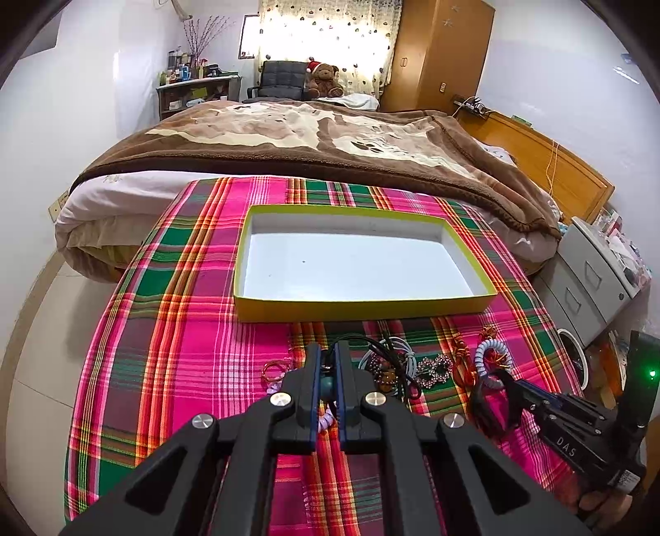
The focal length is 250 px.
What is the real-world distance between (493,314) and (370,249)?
0.590 feet

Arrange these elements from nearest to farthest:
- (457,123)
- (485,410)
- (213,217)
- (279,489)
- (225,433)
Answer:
(225,433), (279,489), (485,410), (213,217), (457,123)

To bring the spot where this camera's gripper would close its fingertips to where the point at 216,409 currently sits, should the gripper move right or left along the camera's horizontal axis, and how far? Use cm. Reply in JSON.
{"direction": "left", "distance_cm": 8.1}

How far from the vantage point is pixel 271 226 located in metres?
0.308

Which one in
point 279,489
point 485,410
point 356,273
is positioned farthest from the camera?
point 356,273

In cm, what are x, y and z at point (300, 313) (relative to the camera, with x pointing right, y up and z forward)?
(-2.1, -2.5, 21.2)

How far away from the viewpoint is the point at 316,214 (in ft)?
1.025

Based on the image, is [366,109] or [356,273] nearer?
[356,273]

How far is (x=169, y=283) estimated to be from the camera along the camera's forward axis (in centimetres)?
22.7

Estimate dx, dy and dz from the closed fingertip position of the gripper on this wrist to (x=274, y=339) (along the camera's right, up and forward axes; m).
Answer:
(-0.043, -0.012, 0.079)

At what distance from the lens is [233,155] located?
1.644ft

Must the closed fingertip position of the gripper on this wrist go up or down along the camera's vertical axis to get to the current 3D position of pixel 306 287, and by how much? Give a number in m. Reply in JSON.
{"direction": "up", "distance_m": 0.031}

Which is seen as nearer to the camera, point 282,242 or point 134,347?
point 134,347

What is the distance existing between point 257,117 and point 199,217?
3.168ft

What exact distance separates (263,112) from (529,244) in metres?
1.345

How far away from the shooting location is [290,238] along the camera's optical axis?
0.302m

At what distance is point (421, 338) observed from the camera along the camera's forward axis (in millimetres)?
231

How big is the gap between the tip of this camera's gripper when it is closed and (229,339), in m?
0.109

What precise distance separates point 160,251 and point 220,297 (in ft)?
0.367

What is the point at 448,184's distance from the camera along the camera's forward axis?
572 mm

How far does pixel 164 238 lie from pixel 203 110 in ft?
3.848

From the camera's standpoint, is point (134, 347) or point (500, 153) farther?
point (500, 153)

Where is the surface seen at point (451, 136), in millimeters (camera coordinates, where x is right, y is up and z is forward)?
(767, 897, 1218)

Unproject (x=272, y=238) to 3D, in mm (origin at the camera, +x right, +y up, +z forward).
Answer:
(-65, 55, 299)

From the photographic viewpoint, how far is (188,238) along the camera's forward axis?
278 mm

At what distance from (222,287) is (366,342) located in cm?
14.8

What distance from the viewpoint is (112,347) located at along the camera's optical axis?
0.538ft
